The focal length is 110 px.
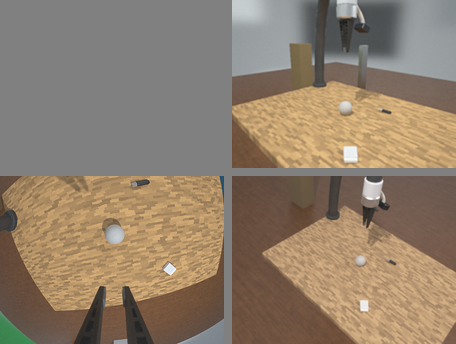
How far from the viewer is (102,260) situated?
1.227ft

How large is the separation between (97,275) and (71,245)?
5.62 inches

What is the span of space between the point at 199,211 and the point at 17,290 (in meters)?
2.614

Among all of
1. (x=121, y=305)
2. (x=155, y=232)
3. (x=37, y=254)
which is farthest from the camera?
(x=121, y=305)

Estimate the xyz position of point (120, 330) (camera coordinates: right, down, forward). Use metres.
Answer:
(0.168, 1.434, 1.909)

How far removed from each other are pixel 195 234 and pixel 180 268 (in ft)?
0.499

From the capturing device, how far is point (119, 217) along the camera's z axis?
1.019 ft

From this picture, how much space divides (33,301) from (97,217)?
2180mm

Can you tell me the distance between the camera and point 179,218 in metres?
0.303

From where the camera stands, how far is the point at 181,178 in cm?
24.0

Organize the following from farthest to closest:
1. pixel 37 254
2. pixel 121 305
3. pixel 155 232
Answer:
pixel 121 305 > pixel 37 254 > pixel 155 232

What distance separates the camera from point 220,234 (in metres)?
0.316

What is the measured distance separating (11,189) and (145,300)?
1805mm

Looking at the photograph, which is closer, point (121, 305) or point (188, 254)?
point (188, 254)

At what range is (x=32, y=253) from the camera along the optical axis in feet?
1.181

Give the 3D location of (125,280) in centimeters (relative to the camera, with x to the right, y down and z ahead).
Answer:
(5.3, 7.7, 41.0)

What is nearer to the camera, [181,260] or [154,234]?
[154,234]

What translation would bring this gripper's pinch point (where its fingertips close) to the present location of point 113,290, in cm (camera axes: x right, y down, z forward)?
(0.3, 9.3, 33.2)

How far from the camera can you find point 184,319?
1878mm

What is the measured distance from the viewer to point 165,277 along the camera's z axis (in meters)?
0.407

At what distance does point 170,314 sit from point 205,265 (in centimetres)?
182.8

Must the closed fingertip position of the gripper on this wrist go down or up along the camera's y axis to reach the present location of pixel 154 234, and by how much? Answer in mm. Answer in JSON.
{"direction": "up", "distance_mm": 112}

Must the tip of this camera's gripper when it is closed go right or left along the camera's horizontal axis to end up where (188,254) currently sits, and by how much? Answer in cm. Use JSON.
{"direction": "right", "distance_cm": 30.5}

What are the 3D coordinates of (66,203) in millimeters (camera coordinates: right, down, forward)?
(-142, -177, 287)

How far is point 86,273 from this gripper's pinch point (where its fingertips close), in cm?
31.3

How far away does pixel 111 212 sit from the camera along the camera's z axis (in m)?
0.304
